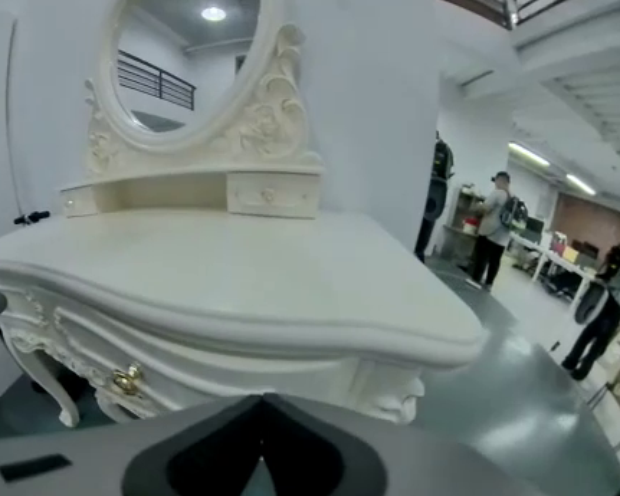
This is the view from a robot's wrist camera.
Query: Which one is more distant from the lens: the knob seen at (130, 378) or point (320, 125)?
Result: Point (320, 125).
Query: Give me the direct distance from the knob seen at (130, 378) to point (278, 272).
Result: 18.1 centimeters.
Query: What's the z-distance of point (105, 265) from the camera?
Result: 15.0 centimeters.
